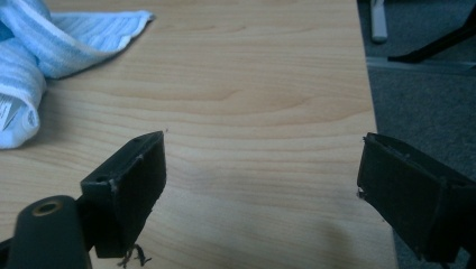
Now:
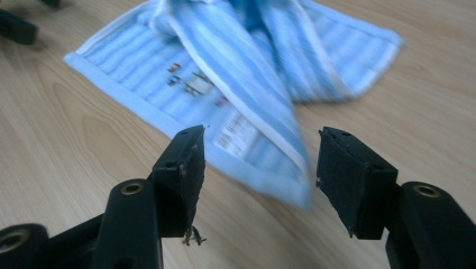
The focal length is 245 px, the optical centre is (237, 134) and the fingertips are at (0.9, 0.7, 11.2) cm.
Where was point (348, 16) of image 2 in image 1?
[110, 13]
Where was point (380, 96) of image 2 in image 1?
[136, 51]
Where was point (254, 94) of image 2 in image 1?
out of view
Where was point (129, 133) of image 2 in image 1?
out of view
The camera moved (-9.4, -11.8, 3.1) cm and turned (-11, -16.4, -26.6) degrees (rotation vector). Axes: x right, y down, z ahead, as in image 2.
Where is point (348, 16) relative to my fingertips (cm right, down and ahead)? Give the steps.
Same point in image 1: (110, 13)
Lens distortion: small
Without the rotation = (110, 13) rotated by (11, 16.4, 26.6) degrees = (256, -73)
Shift in x = 256 - 348 = -92 px
Pixels from centre = 256 - 237 = 19 px
Depth = (focal length × move right - pixels from centre × move ahead) / shift = (245 × (-9.4) - 19 × 3.1) / (-92) = (-2303 - 58.9) / (-92) = -2361.9 / (-92) = 25.7 cm
Right of the camera ≈ 11.8 cm
Down from the camera ≈ -12.5 cm
Offset = (right, down, depth) - fingertips = (11.8, -12.5, 25.7) - (0.9, 0.7, 11.2) = (10.9, -13.2, 14.5) cm
Between the fingers? no
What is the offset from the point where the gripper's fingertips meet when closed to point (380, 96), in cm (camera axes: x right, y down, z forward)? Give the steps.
Same point in image 1: (136, 51)
Lens distortion: small
Without the rotation = (136, 51) rotated by (11, 16.4, 26.6) degrees = (263, -22)
Shift in y = -22 - 96 = -118 px
Pixels from centre = -22 - 134 = -156 px
Depth = (focal length × move down - pixels from centre × move ahead) / shift = (245 × (-11.8) - (-156) × 3.1) / (-118) = (-2891 - (-483.6)) / (-118) = -2407.4 / (-118) = 20.4 cm
Right of the camera = (x - centre x) × depth / focal length = (380 - 237) × 20.4 / 245 = 11.9 cm
Down from the camera = (y - centre y) × depth / focal length = (96 - 134) × 20.4 / 245 = -3.2 cm
Offset = (right, down, depth) - fingertips = (11.9, -3.2, 20.4) - (0.9, 0.7, 11.2) = (11.0, -3.9, 9.2) cm
Between the fingers? no
